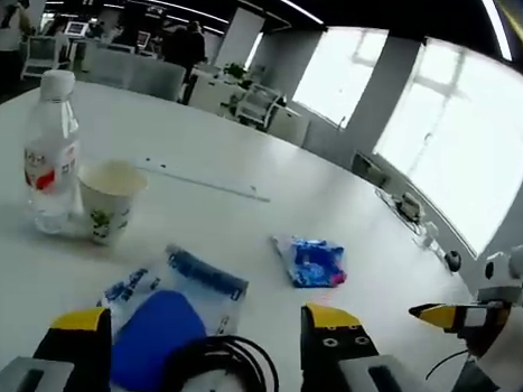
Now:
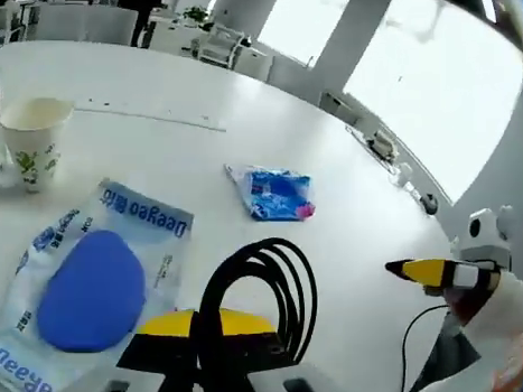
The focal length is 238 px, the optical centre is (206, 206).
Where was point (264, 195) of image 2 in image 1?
[304, 264]
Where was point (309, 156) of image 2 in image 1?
[342, 225]
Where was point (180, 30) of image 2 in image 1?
[220, 86]
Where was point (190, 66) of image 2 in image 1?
[234, 130]
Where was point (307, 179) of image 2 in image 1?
[341, 250]
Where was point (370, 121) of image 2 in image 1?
[398, 181]
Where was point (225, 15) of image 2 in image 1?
[262, 72]
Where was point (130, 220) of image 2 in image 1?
[193, 283]
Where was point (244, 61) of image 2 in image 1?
[279, 120]
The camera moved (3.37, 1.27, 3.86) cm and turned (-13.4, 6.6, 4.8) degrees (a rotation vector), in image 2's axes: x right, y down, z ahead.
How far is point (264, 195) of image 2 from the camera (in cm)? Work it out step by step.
Same point in image 1: (304, 264)
Lens distortion: too large to triangulate
Depth by eye ≈ 33.0 cm
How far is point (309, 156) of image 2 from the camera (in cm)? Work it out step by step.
Same point in image 1: (342, 225)
Lens distortion: too large to triangulate
Depth by eye ≈ 53.8 cm
